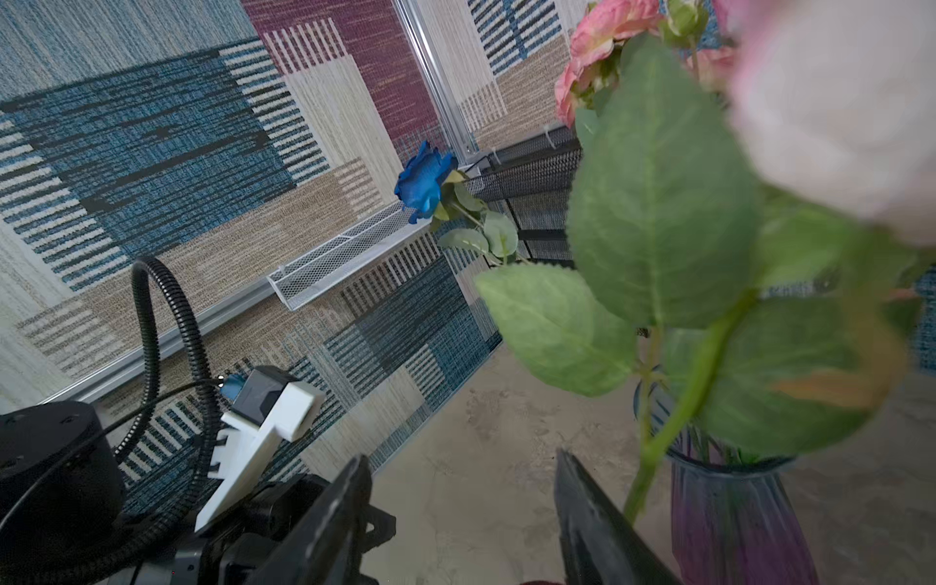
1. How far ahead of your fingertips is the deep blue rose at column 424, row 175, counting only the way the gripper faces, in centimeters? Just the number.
24.5
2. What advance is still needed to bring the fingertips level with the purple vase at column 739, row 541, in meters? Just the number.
0.076
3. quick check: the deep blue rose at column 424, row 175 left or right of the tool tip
left
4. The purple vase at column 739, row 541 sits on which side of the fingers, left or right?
right
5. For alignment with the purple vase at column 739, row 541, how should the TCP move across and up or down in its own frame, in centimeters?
20.9 to the right, 18.1 down
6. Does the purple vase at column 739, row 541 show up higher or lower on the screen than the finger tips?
lower
